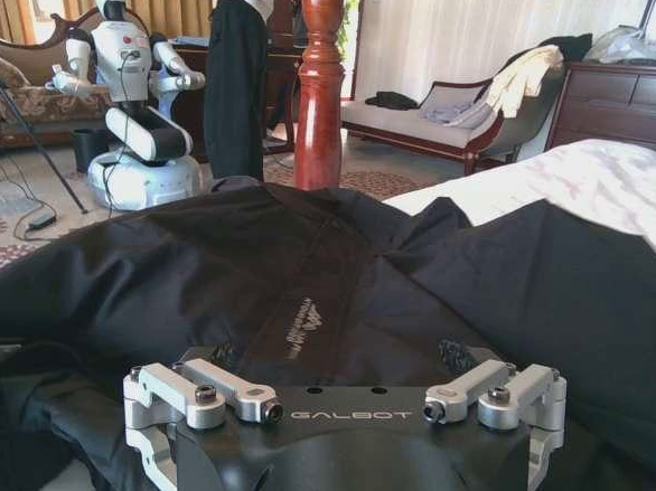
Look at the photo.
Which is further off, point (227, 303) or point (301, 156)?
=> Point (301, 156)
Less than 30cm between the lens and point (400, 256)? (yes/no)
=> No
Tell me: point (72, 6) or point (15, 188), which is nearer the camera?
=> Point (15, 188)
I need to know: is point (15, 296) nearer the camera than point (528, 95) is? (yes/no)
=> Yes
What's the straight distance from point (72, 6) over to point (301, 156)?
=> 374.1cm
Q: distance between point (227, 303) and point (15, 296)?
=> 15.0cm
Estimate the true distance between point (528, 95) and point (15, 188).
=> 318.4cm
